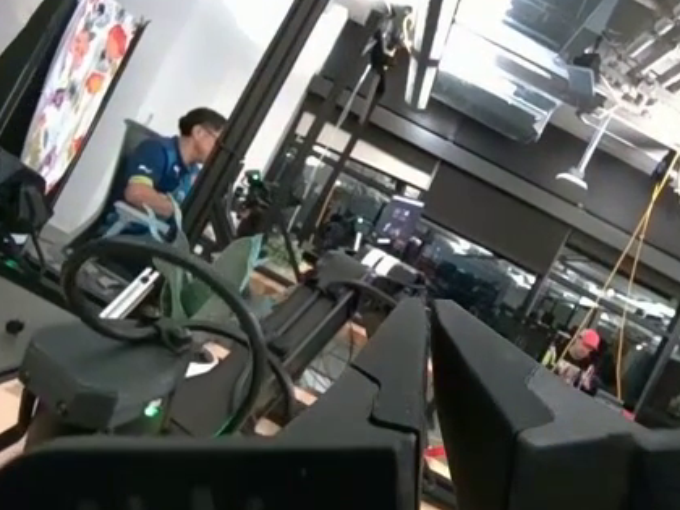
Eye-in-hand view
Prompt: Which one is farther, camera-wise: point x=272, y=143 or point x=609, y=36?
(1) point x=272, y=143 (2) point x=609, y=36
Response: (1)

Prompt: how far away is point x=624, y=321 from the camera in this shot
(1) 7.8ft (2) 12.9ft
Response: (2)

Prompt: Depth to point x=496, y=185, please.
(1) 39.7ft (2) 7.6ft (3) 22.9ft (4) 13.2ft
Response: (4)

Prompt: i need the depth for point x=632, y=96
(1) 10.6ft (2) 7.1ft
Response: (1)

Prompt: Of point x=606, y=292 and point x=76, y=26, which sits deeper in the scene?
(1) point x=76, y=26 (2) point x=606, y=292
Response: (2)

